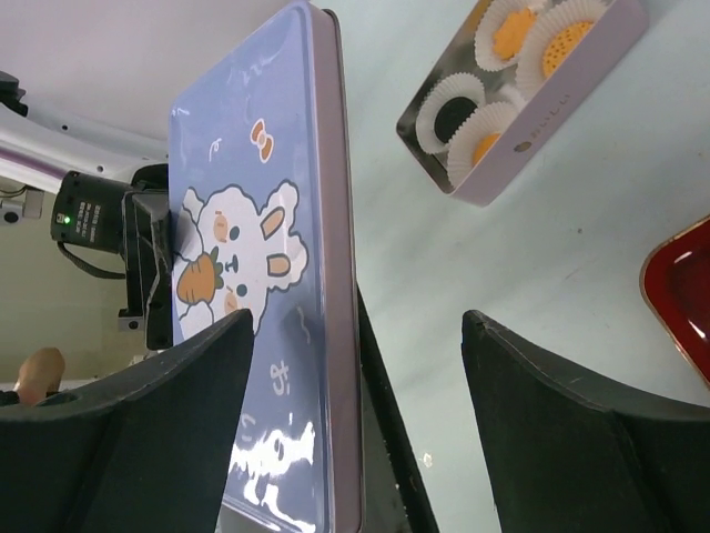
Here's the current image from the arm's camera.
> Which side of the frame should the red tray seen at (677, 271) be slid toward to align with the gripper?
left
> How should the gripper move sideways to line up with the lid seen at (262, 224): to the left or to the right?
left
> Does a forward move of 5 cm leave the gripper's fingertips short of the red tray seen at (677, 271)?
yep
